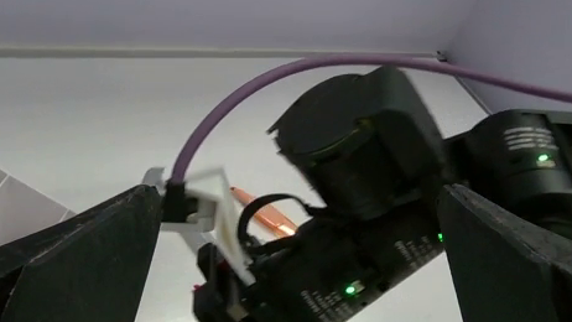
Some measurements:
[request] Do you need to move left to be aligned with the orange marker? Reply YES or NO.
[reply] YES
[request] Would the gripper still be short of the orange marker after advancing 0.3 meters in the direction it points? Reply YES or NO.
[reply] NO
